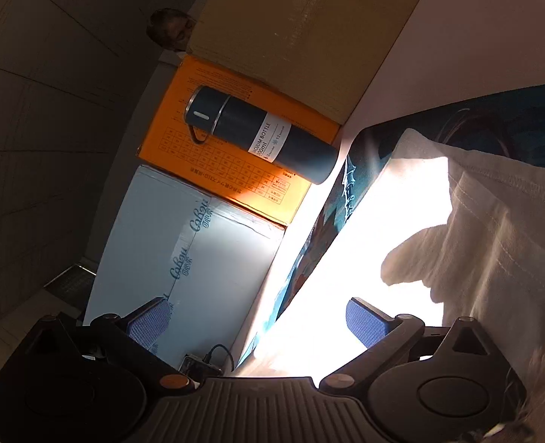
From where the camera is, is the blue printed mat located at (344, 178) the more distant one compared to the white garment located at (491, 223)?
(A) Yes (B) No
A
Estimate depth: pixel (28, 198).
(A) 1.910m (B) 1.209m
A
Of pixel (70, 187) and pixel (270, 232), which lies nearer to the camera?
(A) pixel (70, 187) (B) pixel (270, 232)
B
What distance separates pixel (210, 90) from the camera?
(A) 0.341m (B) 0.526m
A
Which is closer to the camera if you compare pixel (404, 252) and pixel (279, 1)?
(A) pixel (404, 252) (B) pixel (279, 1)
A
Looking at this photo, what's the depth of pixel (154, 71)?
(A) 5.046m (B) 7.581m (C) 3.359m
C
How far is the blue printed mat located at (344, 178) located from the white garment located at (491, 223)?
(A) 0.145m (B) 0.063m (C) 0.096m (D) 0.221m
D
